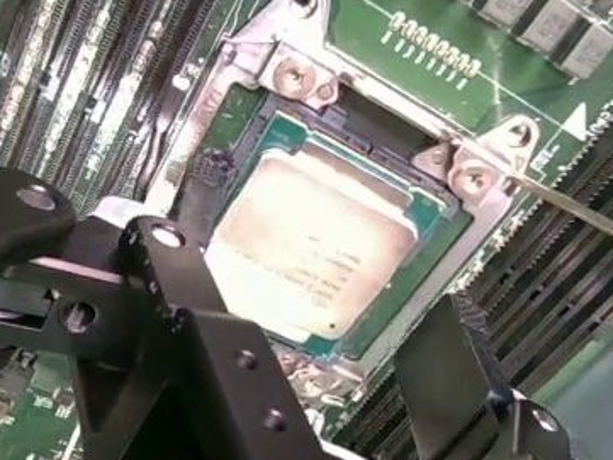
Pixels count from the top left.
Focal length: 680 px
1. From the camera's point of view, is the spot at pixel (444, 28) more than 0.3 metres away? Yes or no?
No
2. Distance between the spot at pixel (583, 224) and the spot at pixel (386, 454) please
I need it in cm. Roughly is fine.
It's about 9 centimetres.
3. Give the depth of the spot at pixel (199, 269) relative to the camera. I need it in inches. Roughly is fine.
It's 4 inches away.
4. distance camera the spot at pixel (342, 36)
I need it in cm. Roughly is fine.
Close to 14 centimetres.
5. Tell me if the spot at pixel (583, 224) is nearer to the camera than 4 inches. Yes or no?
No
